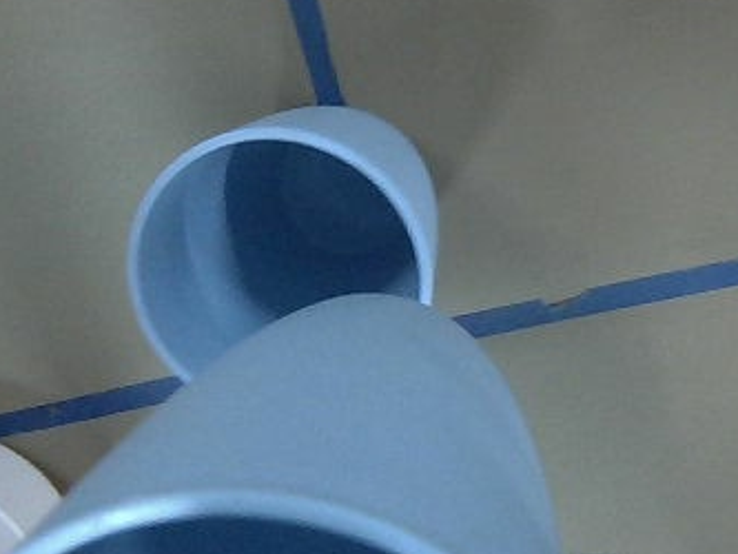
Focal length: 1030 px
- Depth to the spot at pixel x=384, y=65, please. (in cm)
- About 34.8 centimetres from the camera.
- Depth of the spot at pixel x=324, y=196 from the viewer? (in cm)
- Approximately 36.2 centimetres.
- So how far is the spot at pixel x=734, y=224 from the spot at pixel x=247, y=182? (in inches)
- That's roughly 6.5 inches.
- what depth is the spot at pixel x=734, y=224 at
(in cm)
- It's 34.4 centimetres away.
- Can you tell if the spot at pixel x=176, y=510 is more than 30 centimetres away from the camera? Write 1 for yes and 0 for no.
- 0
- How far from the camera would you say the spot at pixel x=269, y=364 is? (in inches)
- It's roughly 6.4 inches from the lens.
